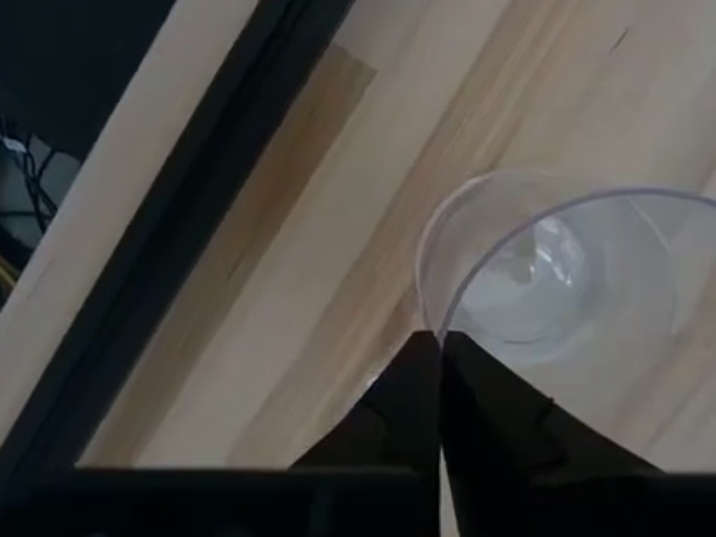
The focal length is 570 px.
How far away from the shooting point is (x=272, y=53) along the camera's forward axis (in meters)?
0.148

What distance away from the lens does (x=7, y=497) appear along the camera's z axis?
0.569 ft

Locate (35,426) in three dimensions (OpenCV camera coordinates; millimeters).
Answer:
(-92, 45, 168)

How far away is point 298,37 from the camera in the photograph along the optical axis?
0.489 feet

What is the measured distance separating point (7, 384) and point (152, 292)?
5.6cm

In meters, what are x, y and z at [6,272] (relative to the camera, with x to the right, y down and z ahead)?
(-0.575, 0.007, 0.960)

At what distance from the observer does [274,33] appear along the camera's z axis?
0.478 feet

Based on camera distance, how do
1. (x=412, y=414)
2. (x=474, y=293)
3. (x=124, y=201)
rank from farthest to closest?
(x=474, y=293)
(x=124, y=201)
(x=412, y=414)

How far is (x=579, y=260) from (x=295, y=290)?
0.095 m

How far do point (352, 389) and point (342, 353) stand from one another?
14mm

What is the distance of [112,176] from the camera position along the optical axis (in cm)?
16.2

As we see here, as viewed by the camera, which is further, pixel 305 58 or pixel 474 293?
pixel 474 293

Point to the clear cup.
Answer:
(600, 295)

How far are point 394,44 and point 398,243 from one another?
0.060m

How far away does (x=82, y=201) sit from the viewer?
0.164m

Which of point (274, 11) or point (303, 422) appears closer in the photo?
point (274, 11)

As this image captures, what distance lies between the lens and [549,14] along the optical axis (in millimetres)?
166

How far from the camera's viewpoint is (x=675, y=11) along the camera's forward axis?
168 millimetres
